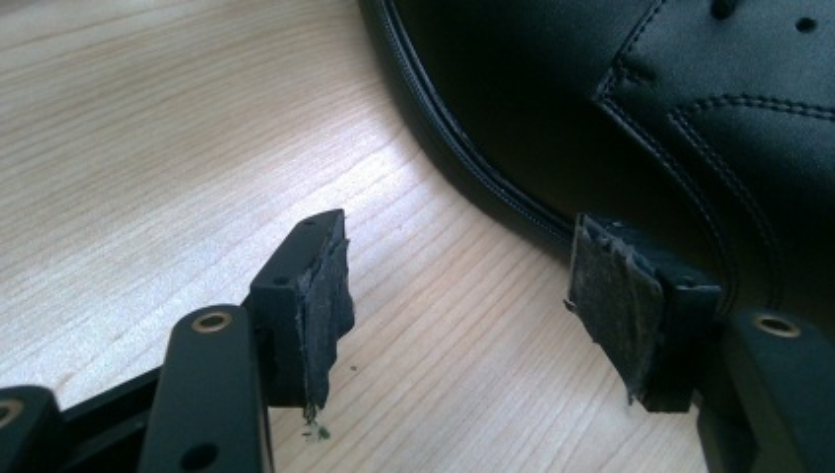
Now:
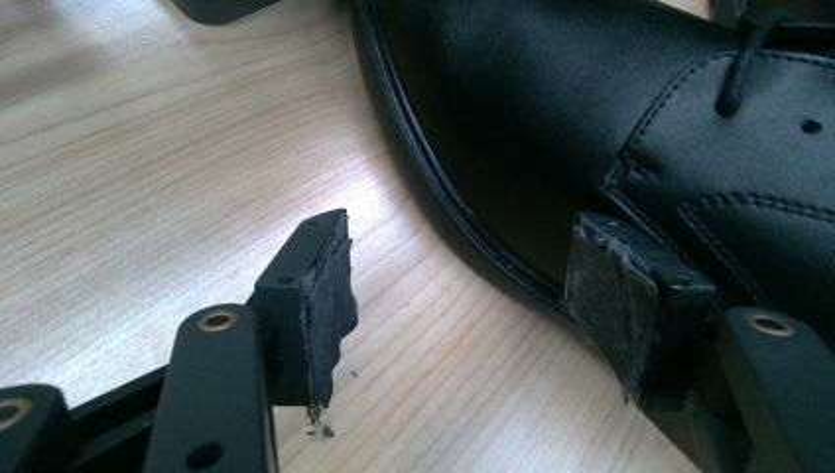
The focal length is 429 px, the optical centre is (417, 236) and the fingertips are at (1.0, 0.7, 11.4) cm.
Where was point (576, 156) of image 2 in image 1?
[569, 68]
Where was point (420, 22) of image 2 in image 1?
out of view
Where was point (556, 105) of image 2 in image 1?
[552, 18]
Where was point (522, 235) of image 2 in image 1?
[515, 157]
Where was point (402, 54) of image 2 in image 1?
out of view
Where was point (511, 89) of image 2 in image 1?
[507, 5]
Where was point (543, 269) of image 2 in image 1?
[541, 197]
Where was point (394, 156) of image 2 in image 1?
[390, 85]
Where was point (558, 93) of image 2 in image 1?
[554, 6]
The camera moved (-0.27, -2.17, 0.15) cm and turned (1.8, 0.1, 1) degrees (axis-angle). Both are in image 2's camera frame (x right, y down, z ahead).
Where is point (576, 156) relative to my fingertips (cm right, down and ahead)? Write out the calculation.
Same point in image 1: (569, 68)
Lens distortion: small
Without the rotation = (569, 68) rotated by (-1.8, -0.1, -1) degrees = (564, 81)
Parallax in y = 81 - 156 = -75 px
Pixels from centre = 81 - 236 = -155 px
Depth = (focal length * move down - pixels from centre * move ahead) / parallax = (429 * (-2.17) - (-155) * 0.15) / (-75) = (-930.93 - (-23.25)) / (-75) = -907.68 / (-75) = 12.1 cm
Right of the camera = (x - centre x) * depth / focal length = (576 - 417) * 12.1 / 429 = 4.5 cm
Down from the camera = (y - centre y) * depth / focal length = (156 - 236) * 12.1 / 429 = -2.3 cm
Offset = (right, down, depth) - fingertips = (4.5, -2.3, 12.1) - (1.0, 0.7, 11.4) = (3.5, -3.0, 0.7) cm
Between the fingers? no
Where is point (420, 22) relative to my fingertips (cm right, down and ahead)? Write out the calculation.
Same point in image 1: out of view, so can't triangulate
Depth by eye ~ 14.1 cm
Right of the camera = (x - centre x) * depth / focal length = (420 - 417) * 14.1 / 429 = 0.1 cm
Down from the camera = (y - centre y) * depth / focal length = (22 - 236) * 14.1 / 429 = -7.0 cm
Offset = (right, down, depth) - fingertips = (0.1, -7.0, 14.1) - (1.0, 0.7, 11.4) = (-0.9, -7.7, 2.7) cm
Between the fingers? no
